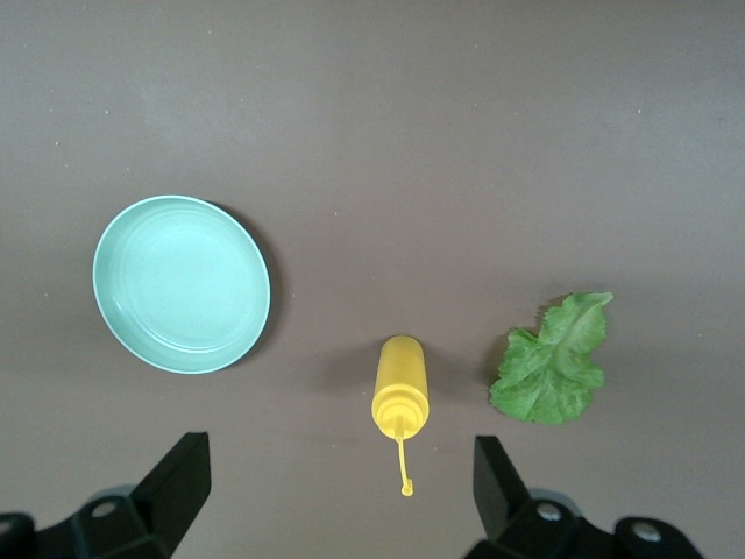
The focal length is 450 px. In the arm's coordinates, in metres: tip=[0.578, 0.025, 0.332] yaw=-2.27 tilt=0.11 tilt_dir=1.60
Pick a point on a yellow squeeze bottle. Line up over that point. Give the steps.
Yellow squeeze bottle: at (399, 401)
Spot straight below the gripper: (387, 279)
Error right in the image ≈ 0.017 m
Error up in the image ≈ -0.053 m
Image right, in the arm's axes = (cos(yaw), sin(yaw)) = (cos(-2.27), sin(-2.27)) = (-0.644, -0.765)
Image up, in the arm's axes = (-sin(yaw), cos(yaw)) = (0.765, -0.644)
Move = error right * image right + error up * image up = 0.017 * (-0.644, -0.765) + (-0.053) * (0.765, -0.644) = (-0.051, 0.021) m
Target = tip + move = (0.578, 0.025) + (-0.051, 0.021) = (0.527, 0.046) m
Distance to move = sqrt((-0.051)^2 + 0.021^2) = 0.055 m
Lined up to begin with (within 0.02 m)? 0.055 >= 0.02, so no
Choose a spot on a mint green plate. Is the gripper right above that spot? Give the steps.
Mint green plate: at (179, 273)
Spot straight below the gripper: (387, 279)
Error right in the image ≈ -0.232 m
Error up in the image ≈ 0.007 m
Image right, in the arm's axes = (cos(yaw), sin(yaw)) = (cos(-2.27), sin(-2.27)) = (-0.644, -0.765)
Image up, in the arm's axes = (-sin(yaw), cos(yaw)) = (0.765, -0.644)
Move = error right * image right + error up * image up = -0.232 * (-0.644, -0.765) + 0.007 * (0.765, -0.644) = (0.155, 0.173) m
Target = tip + move = (0.578, 0.025) + (0.155, 0.173) = (0.733, 0.198) m
Distance to move = sqrt(0.155^2 + 0.173^2) = 0.232 m
Lined up (within 0.02 m)? 0.232 >= 0.02, so no
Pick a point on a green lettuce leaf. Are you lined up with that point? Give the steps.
Green lettuce leaf: at (550, 377)
Spot straight below the gripper: (387, 279)
Error right in the image ≈ 0.177 m
Error up in the image ≈ -0.107 m
Image right, in the arm's axes = (cos(yaw), sin(yaw)) = (cos(-2.27), sin(-2.27)) = (-0.644, -0.765)
Image up, in the arm's axes = (-sin(yaw), cos(yaw)) = (0.765, -0.644)
Move = error right * image right + error up * image up = 0.177 * (-0.644, -0.765) + (-0.107) * (0.765, -0.644) = (-0.196, -0.066) m
Target = tip + move = (0.578, 0.025) + (-0.196, -0.066) = (0.382, -0.041) m
Distance to move = sqrt((-0.196)^2 + (-0.066)^2) = 0.207 m
Lined up (within 0.02 m)? 0.207 >= 0.02, so no
